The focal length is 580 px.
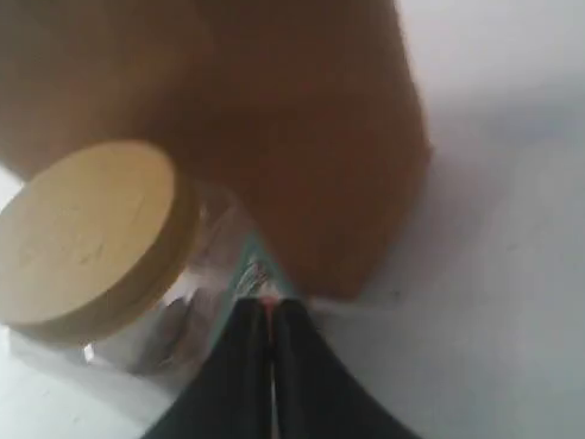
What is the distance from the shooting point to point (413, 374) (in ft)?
1.019

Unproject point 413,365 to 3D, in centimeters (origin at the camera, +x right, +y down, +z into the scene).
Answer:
(6.2, 7.5, 31.3)

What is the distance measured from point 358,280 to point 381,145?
0.087m

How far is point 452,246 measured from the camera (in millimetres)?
352

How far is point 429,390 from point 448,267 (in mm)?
74

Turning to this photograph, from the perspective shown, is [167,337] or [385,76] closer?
[167,337]

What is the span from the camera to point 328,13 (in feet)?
0.737

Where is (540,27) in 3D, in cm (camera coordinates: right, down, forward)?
(19.0, -14.7, 45.9)

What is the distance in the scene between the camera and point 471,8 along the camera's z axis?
50.3cm

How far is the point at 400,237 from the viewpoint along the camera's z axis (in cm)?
36.8

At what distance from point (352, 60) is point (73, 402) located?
271 millimetres

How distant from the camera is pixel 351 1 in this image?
0.230 m

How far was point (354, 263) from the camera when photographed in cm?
33.9

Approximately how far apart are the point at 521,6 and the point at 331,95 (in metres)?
0.309

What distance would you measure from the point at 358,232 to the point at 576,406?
0.127m

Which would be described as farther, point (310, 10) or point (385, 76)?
point (385, 76)

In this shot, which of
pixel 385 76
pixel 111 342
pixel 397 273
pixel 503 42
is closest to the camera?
pixel 111 342

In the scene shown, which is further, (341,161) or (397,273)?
(397,273)

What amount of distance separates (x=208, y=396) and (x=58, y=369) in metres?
0.346

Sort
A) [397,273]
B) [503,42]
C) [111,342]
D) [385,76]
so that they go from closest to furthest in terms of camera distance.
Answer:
[111,342] < [385,76] < [397,273] < [503,42]

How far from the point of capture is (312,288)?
346 mm

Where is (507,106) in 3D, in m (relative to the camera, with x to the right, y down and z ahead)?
(0.148, -0.079, 0.415)

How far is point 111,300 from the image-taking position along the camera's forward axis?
18.1cm
